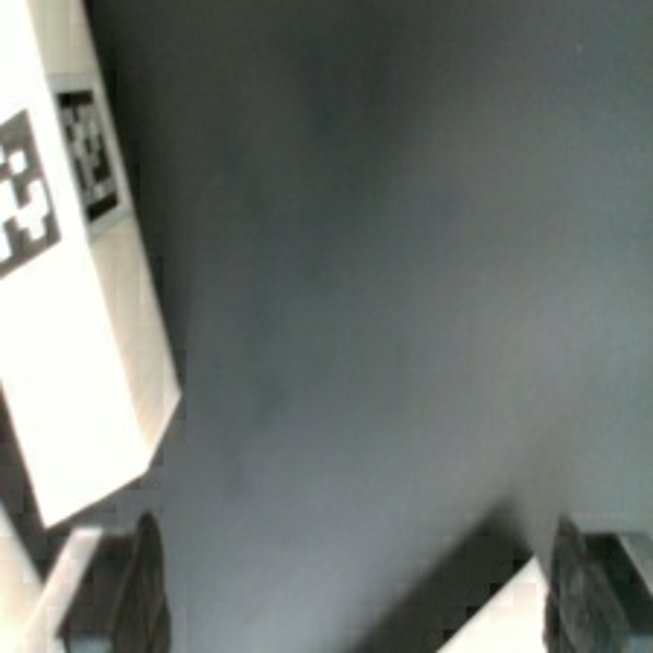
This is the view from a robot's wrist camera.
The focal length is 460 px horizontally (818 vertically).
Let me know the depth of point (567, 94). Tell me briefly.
Looks like 14.1 cm.

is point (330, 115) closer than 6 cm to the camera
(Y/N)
N

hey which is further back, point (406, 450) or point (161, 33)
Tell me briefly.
The more distant is point (406, 450).

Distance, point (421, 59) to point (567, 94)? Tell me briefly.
About 4.5 cm.

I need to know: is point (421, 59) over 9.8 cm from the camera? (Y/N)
Y

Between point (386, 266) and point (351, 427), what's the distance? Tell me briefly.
Around 3.4 cm.

